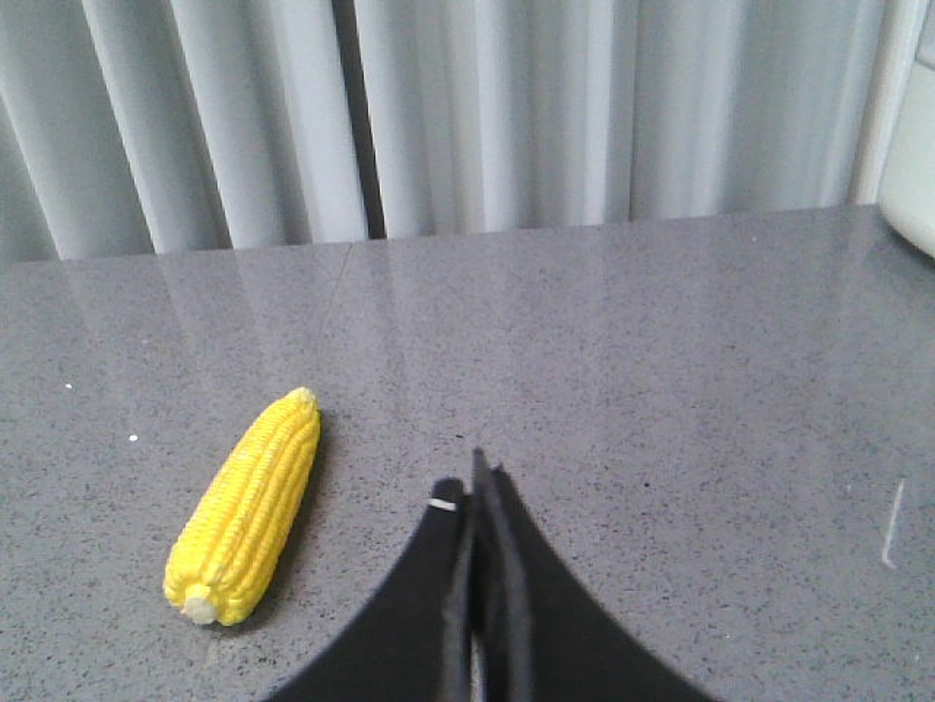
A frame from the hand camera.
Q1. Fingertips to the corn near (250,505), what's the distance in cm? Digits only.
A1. 29.2

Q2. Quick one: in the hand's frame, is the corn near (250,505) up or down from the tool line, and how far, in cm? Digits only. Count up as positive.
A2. -14.6

